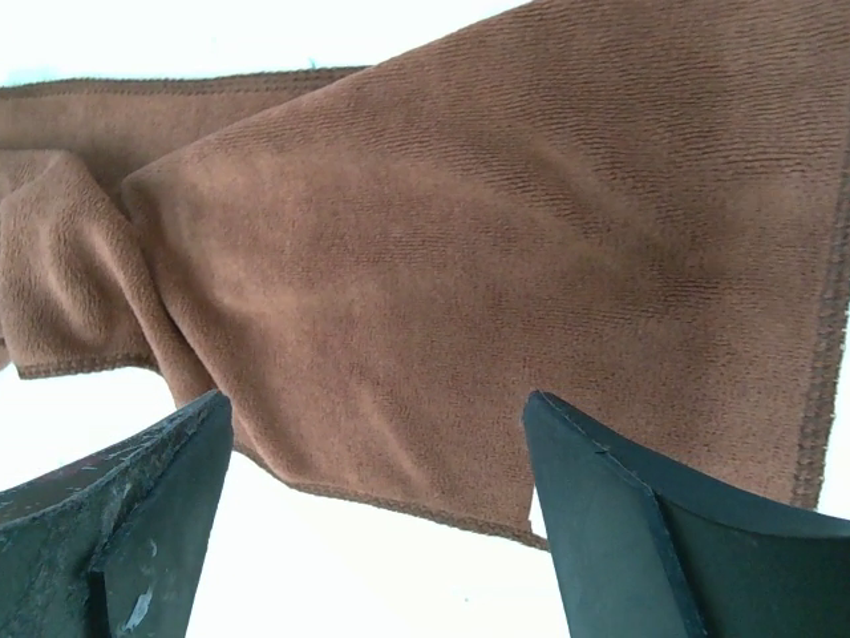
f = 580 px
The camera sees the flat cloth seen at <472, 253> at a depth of 188 mm.
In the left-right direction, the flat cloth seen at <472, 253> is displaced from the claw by 28 mm right.
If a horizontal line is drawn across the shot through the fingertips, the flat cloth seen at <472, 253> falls above it.
